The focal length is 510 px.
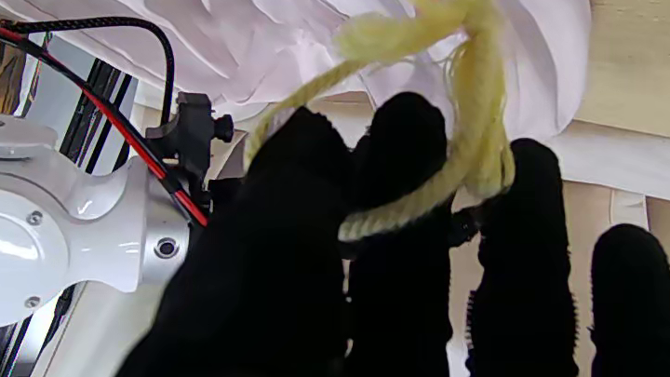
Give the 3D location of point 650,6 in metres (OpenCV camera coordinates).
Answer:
(0.179, -0.103, 0.265)

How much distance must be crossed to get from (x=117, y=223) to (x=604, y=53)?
1.101 feet

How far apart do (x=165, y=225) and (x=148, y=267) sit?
0.99 inches

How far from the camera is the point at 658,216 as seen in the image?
0.445 meters

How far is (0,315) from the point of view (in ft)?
0.892

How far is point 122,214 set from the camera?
28.4cm

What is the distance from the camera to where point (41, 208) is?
0.250 meters

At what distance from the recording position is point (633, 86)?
37.9 centimetres

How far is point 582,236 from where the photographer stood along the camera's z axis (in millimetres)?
485

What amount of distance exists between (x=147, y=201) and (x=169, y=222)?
1.7 cm

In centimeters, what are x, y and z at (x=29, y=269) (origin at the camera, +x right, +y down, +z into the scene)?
(-14.4, 3.8, 26.3)

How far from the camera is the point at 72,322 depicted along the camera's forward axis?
1010mm

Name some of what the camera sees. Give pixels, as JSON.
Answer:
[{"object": "yellow yarn cord", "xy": [462, 42]}]

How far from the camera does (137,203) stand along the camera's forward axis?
290 millimetres
